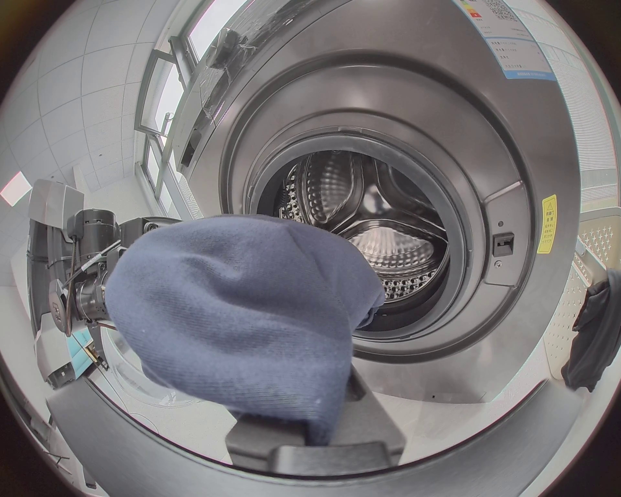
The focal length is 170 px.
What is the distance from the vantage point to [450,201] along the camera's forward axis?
0.374 feet

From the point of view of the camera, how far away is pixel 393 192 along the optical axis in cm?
38.2

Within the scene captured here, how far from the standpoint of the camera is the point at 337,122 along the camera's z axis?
0.13m

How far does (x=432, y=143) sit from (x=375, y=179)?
1.003ft

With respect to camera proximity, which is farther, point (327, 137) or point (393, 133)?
point (327, 137)

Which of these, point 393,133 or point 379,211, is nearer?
point 393,133

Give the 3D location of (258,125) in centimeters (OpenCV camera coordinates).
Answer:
(-6.4, -15.1, 17.3)

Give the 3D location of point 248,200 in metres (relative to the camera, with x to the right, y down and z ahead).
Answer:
(-0.096, -0.073, 0.244)

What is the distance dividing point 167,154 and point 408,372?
301.6cm

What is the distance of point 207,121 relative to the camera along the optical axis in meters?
0.19

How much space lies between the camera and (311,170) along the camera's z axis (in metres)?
0.47

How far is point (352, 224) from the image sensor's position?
50.2cm

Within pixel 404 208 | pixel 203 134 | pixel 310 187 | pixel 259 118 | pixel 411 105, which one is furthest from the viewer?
pixel 310 187

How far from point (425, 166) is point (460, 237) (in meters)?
0.07

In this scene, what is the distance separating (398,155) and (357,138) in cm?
3.9

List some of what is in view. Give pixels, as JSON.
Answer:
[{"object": "navy garment", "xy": [239, 310]}]

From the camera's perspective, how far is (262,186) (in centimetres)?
21.4

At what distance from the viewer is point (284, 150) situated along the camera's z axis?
6.74 inches
